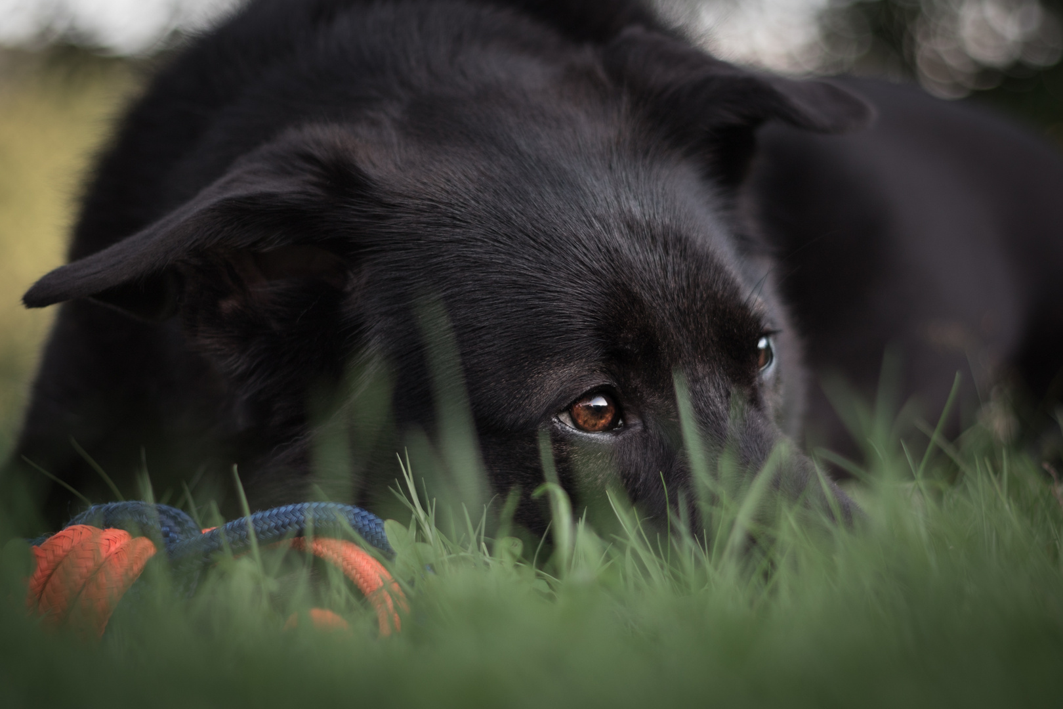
<question>The rope toy at (189, 549) — depth? A rough figure will do.</question>
<answer>37 cm.</answer>
